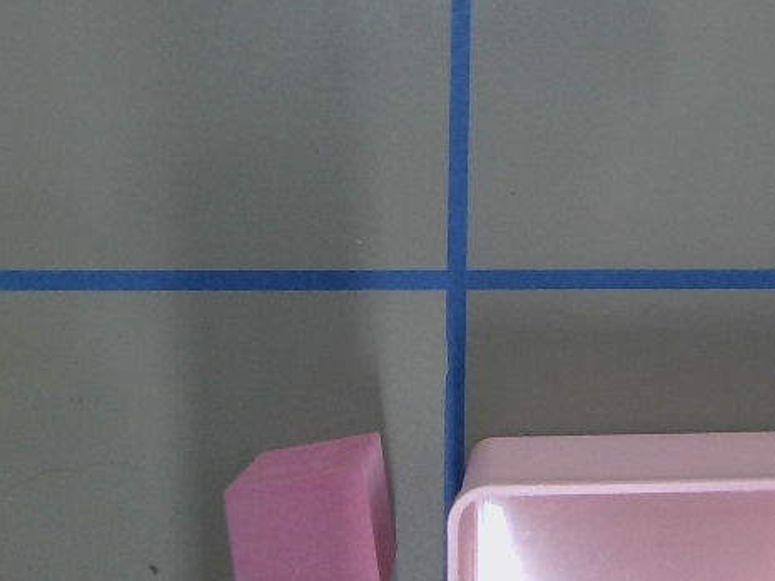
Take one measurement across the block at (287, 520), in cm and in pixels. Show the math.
Actual size ≈ 7.5 cm
Edges: (230, 529), (390, 506)
Apparent size = √((390 - 230)² + (529 - 506)²) = 162 px
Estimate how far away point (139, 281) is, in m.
0.389
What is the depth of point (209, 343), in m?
0.387
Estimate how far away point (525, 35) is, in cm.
39.7
